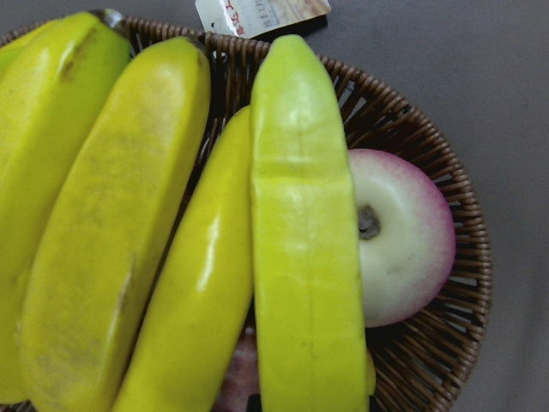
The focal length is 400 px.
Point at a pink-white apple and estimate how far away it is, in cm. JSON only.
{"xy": [407, 233], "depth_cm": 15.2}
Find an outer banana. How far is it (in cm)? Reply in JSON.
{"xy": [107, 231], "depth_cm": 13.6}
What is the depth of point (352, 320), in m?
0.12
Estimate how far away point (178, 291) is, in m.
0.14
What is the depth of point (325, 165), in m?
0.12
